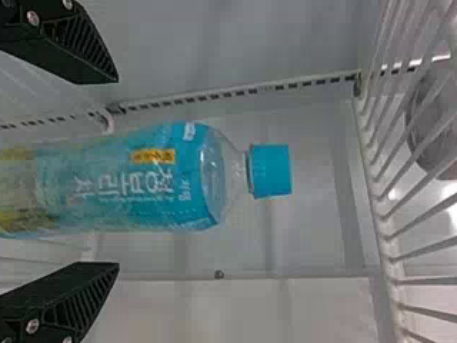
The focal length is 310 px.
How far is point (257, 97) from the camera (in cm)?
33.5
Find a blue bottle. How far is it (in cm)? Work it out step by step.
Position in the image: (159, 179)
Edge pixels: (130, 134), (133, 230)
Apparent size = √((133 - 130)² + (230 - 134)²) = 96 px
Real size ≈ 5.5 cm
Depth = focal length · real size / apparent size = 310 · 5.5 / 96 = 17.8 cm
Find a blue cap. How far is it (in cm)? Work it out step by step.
Position in the image: (270, 182)
Edge pixels: (269, 145), (269, 196)
Apparent size = 196 - 145 = 51 px
Real size ≈ 2.8 cm
Depth = focal length · real size / apparent size = 310 · 2.8 / 51 = 17.0 cm
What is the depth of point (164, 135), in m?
0.17
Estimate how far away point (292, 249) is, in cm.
30.4
